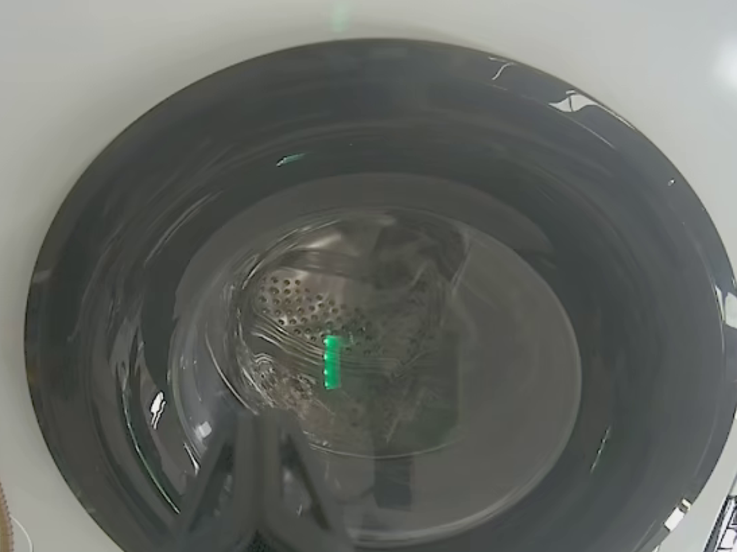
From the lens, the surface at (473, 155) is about 15 inches away.
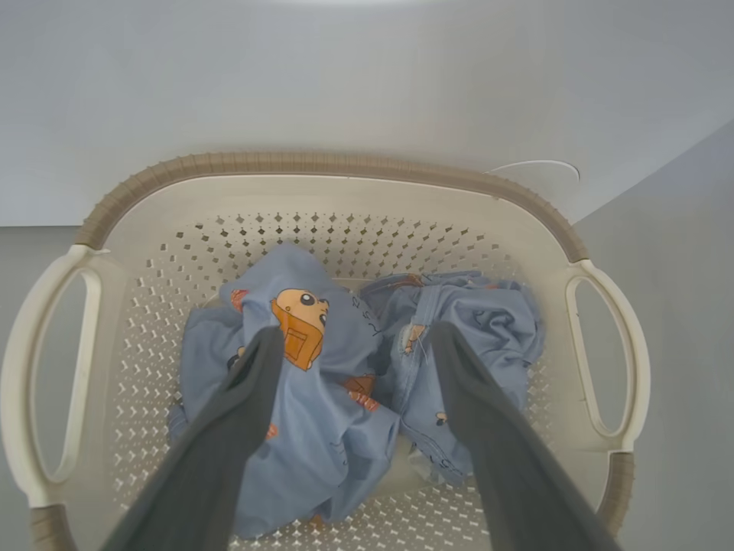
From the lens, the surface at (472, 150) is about 9 inches away.
